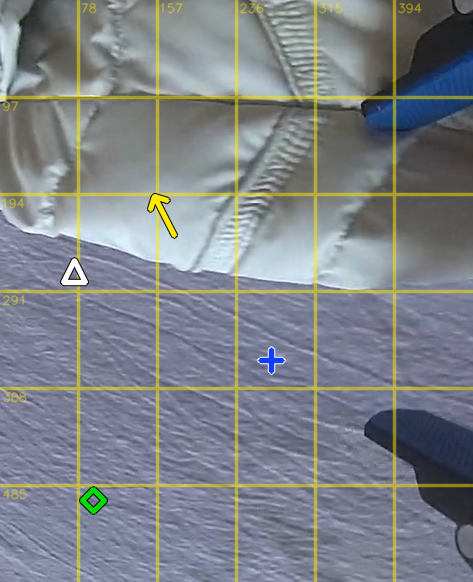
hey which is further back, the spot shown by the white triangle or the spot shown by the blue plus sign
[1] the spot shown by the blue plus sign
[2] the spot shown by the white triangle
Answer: 2
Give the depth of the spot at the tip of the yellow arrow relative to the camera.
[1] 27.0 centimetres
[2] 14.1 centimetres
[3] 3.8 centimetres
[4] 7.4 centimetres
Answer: 2
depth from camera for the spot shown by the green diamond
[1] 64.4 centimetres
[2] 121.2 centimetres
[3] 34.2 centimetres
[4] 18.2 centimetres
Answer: 4
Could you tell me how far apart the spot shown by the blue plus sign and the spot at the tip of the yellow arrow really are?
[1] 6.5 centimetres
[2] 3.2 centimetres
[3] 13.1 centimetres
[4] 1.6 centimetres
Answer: 1
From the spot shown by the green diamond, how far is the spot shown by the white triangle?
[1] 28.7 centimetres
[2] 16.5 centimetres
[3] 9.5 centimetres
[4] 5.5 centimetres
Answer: 3
